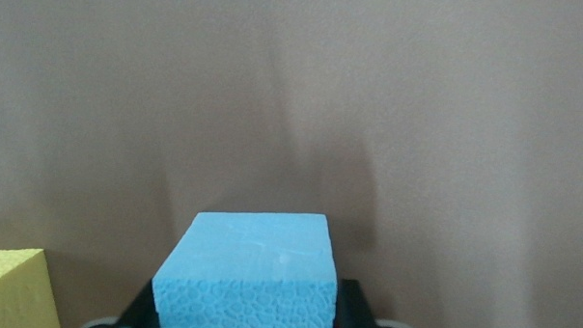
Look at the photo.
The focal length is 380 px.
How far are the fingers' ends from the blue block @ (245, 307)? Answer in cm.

The fingertips are 5.4 cm from the blue block @ (245, 307).

